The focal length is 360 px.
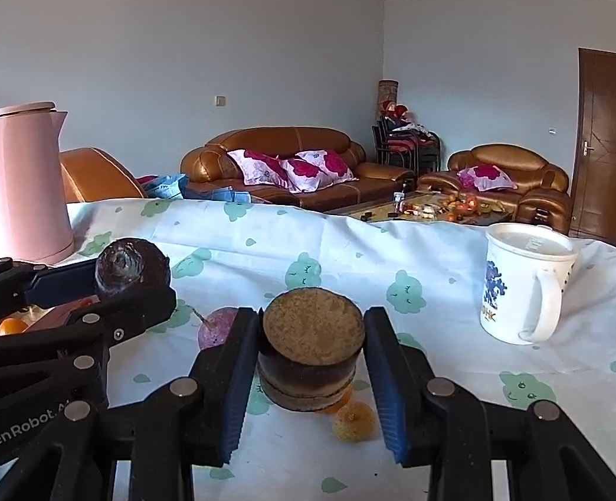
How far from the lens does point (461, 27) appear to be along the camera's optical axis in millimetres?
3514

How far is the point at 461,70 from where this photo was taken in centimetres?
368.7

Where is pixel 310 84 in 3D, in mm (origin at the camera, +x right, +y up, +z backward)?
(28, 1742, -3549)

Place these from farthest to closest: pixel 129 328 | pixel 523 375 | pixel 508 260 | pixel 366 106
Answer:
1. pixel 366 106
2. pixel 508 260
3. pixel 523 375
4. pixel 129 328

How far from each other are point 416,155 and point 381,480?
402.3cm

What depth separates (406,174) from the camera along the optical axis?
3476mm

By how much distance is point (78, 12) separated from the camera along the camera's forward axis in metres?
1.760

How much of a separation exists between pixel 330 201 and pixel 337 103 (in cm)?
182.1

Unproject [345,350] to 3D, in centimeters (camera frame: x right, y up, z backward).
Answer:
(1.2, -3.1, -11.0)

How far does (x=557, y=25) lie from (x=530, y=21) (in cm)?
34.8

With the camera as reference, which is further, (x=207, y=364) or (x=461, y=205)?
(x=461, y=205)

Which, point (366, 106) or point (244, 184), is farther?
point (366, 106)

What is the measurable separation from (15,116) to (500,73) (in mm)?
4415

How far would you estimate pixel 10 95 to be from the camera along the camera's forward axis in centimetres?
162.1

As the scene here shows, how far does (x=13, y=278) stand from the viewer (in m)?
0.130

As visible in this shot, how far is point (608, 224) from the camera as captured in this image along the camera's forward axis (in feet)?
9.742

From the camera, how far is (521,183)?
9.902 ft

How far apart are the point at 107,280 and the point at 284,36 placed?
3.679 m

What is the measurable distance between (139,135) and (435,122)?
3374 mm

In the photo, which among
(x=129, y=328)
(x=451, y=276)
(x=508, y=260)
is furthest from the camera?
(x=451, y=276)

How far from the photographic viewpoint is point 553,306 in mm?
240

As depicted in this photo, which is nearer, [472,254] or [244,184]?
[472,254]

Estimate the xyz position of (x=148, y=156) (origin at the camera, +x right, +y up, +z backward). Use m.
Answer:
(-1.234, 0.705, -2.538)
